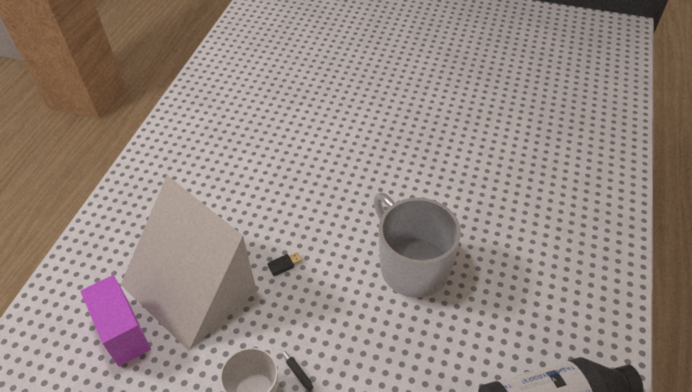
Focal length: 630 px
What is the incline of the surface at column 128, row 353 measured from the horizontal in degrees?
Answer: 90°
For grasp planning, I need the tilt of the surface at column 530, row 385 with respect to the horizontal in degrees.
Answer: 22°
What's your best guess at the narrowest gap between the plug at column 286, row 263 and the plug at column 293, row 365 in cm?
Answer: 10.0 cm
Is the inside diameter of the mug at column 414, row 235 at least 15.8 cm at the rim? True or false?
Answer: False
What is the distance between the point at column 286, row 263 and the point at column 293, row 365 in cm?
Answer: 13.1 cm
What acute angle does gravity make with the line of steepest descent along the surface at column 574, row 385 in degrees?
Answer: 90°
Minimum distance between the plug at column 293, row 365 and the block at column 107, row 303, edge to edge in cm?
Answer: 14.5 cm
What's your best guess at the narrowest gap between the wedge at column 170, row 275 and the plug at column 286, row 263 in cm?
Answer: 2.6 cm
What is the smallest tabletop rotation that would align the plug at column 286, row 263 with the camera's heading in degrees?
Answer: 63°
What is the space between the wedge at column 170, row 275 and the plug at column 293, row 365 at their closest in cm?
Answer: 8.1 cm
